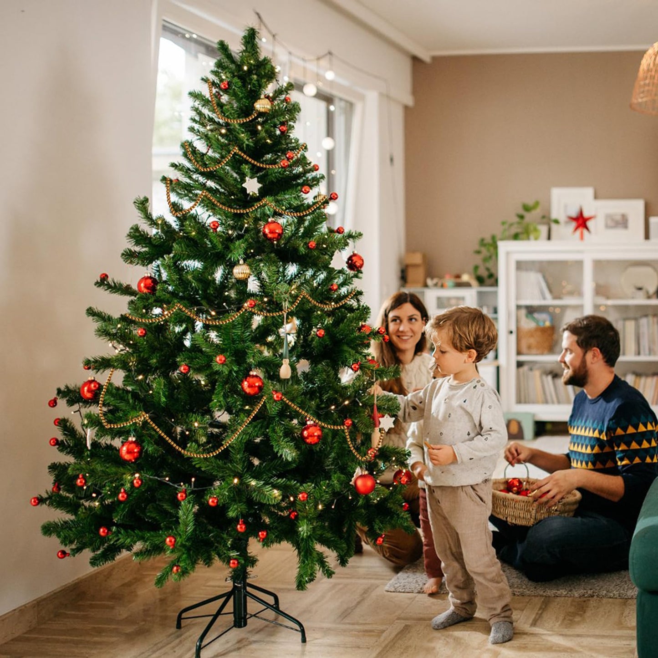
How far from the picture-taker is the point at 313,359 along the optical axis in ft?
8.00

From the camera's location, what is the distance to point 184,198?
7.95 feet

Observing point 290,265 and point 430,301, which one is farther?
point 430,301

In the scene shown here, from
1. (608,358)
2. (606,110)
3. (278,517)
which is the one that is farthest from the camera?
(606,110)

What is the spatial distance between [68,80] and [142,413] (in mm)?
1285

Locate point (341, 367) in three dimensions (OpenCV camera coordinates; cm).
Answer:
(4, 11, 242)

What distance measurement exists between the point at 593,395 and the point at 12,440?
199cm

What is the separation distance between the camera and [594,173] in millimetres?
6109

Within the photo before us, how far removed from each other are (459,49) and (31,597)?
4860mm

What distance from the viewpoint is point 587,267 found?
19.0 feet

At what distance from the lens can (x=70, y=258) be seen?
2867 mm

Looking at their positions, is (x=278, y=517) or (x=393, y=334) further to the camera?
(x=393, y=334)

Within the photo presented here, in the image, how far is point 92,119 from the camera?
2969 mm

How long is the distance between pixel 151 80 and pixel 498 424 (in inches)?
74.5

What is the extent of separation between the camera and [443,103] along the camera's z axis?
626 centimetres

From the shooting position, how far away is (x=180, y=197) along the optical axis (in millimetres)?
2420

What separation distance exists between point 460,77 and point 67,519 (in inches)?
191

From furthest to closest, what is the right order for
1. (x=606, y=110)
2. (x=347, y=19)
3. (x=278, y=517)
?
(x=606, y=110)
(x=347, y=19)
(x=278, y=517)

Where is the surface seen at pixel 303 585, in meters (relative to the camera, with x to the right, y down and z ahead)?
(-0.07, 0.68, 2.23)

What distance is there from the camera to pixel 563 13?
208 inches

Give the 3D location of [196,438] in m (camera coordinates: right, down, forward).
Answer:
(-0.35, 0.29, 2.24)

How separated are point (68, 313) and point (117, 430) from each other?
76 cm

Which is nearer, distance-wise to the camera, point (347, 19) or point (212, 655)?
point (212, 655)
